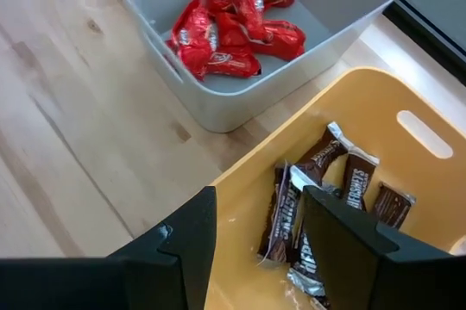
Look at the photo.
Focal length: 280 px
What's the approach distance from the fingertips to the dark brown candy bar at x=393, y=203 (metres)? 0.111 metres
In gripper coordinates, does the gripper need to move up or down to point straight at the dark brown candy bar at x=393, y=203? down
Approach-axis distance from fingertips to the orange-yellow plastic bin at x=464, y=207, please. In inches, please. 3.0 inches
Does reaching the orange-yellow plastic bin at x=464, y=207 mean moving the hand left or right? right
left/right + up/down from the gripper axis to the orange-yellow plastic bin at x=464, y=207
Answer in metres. 0.149 metres right; 0.050 metres down
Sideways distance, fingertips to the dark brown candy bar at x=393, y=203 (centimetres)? 11.9 centimetres right
